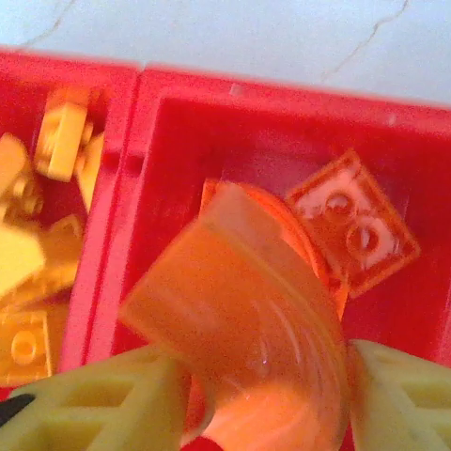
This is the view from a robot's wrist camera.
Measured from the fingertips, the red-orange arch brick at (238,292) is 3.2 centimetres away.
